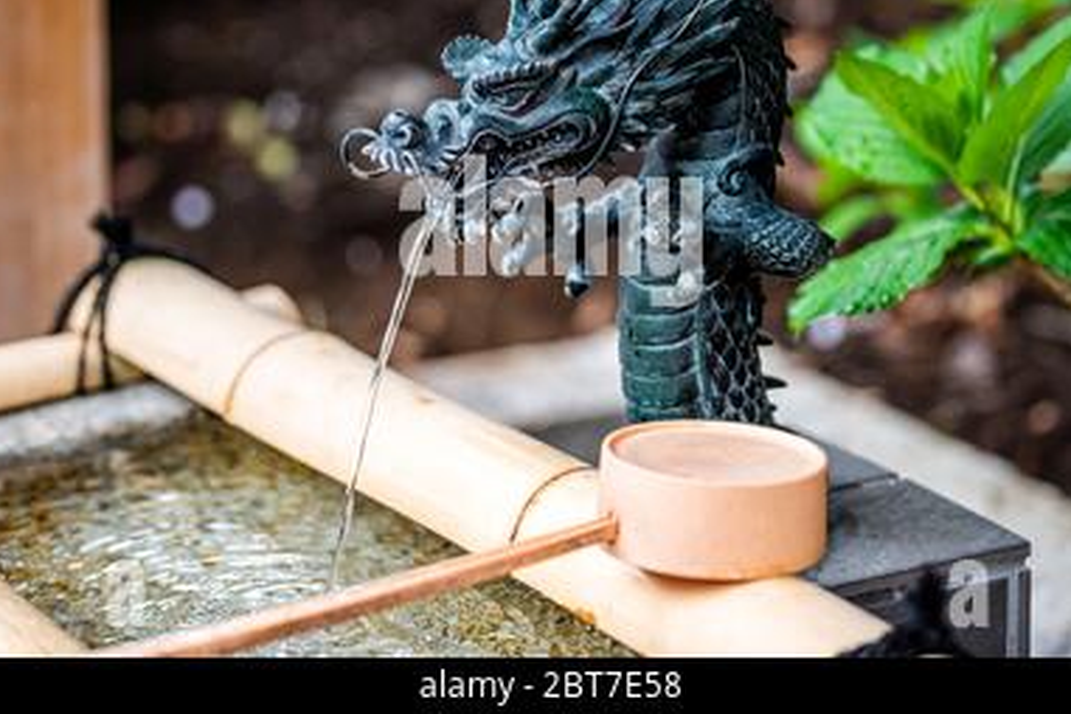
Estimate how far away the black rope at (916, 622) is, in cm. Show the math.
Opposite edges: (841, 655), (971, 655)
Physical size ~ 10.6 cm
Size in pixels = 971 - 841 = 130 px
Focal length ~ 2080 px
Depth = focal length * physical size / size in pixels = 2080 * 10.6 / 130 = 169.6 cm
